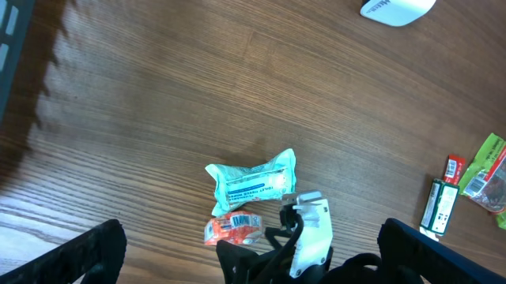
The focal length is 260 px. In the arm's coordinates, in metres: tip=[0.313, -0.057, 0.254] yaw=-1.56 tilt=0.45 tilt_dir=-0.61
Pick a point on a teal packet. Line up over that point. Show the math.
Teal packet: pixel (257, 184)
Going straight down, the gripper lands at: (200, 148)
Gap right in the image ≈ 0.069 m
Gap up in the image ≈ -0.044 m
Image right, in the arm's axes = (cos(yaw), sin(yaw)) = (cos(-1.56), sin(-1.56)) = (0.011, -1.000)
Image up, in the arm's axes = (-sin(yaw), cos(yaw)) = (1.000, 0.011)
Move = gap right × image right + gap up × image up = 0.069 × (0.011, -1.000) + (-0.044) × (1.000, 0.011) = (-0.043, -0.069) m
Target = tip + move = (0.313, -0.057) + (-0.043, -0.069) = (0.270, -0.126) m
Length of the move = √((-0.043)² + (-0.069)²) = 0.081 m
Lined up to begin with (within 0.02 m)? 0.081 ≥ 0.02, so no
